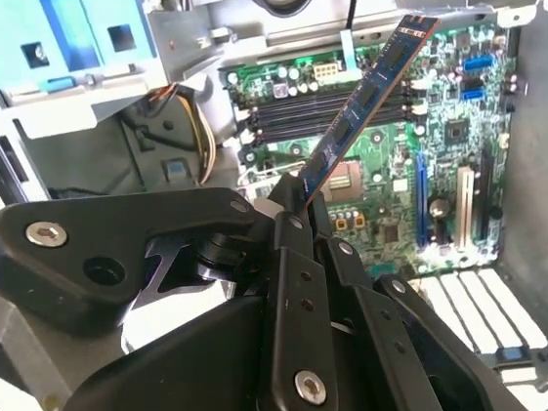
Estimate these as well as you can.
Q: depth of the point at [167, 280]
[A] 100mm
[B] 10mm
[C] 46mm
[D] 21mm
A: [A] 100mm
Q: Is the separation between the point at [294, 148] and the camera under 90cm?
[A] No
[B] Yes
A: [B] Yes
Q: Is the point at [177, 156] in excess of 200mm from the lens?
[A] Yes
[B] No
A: [A] Yes
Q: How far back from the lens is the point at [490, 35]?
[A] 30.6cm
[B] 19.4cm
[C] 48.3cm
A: [A] 30.6cm
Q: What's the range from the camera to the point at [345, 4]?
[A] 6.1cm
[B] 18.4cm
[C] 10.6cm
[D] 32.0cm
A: [D] 32.0cm
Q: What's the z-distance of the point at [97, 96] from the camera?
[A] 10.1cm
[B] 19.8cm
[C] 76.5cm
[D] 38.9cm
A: [B] 19.8cm
